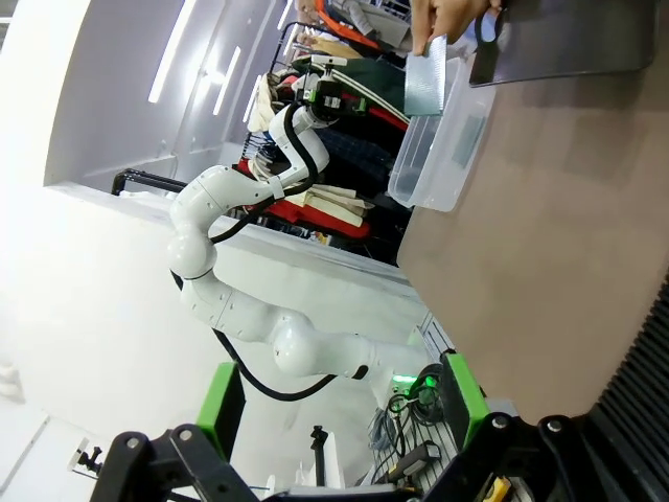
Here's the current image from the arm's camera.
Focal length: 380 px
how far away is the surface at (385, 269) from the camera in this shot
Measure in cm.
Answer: 236.0 cm.
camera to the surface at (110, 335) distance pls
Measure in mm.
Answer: 2038 mm.
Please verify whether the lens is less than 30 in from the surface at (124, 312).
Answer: No.
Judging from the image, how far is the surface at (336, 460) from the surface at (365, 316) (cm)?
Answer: 103.0 cm.
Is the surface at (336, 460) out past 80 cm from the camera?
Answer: Yes.
